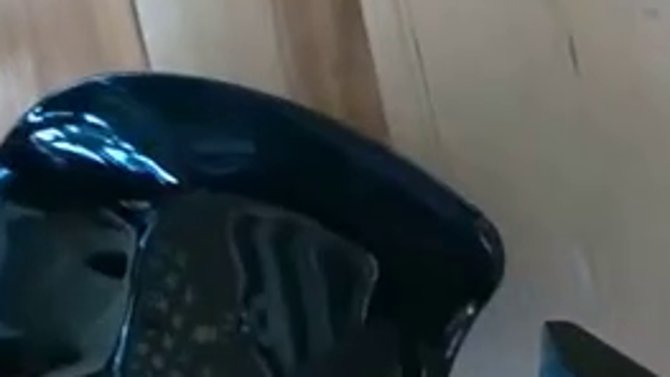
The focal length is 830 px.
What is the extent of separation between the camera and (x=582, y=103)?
0.406 feet

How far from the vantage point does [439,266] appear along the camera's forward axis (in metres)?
0.116

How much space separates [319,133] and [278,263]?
20 millimetres

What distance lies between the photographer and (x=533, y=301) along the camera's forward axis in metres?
0.128

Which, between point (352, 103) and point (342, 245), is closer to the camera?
point (342, 245)

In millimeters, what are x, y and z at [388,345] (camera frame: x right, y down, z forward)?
(6, 18, 95)

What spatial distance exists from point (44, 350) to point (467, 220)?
7.1cm

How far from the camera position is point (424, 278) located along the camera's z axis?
117 mm

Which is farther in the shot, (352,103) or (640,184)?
(352,103)

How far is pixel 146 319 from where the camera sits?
0.129m

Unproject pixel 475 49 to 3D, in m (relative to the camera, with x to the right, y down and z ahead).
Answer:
(0.023, -0.022, 0.131)

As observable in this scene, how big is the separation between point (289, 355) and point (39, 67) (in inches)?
3.40

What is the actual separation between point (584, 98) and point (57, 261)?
0.284 ft

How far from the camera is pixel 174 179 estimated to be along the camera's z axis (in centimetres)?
12.7

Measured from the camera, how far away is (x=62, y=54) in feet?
0.552

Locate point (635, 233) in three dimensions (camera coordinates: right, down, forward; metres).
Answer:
(0.045, 0.007, 0.121)

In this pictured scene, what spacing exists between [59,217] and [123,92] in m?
0.024

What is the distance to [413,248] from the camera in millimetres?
117

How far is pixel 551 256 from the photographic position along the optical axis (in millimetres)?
126
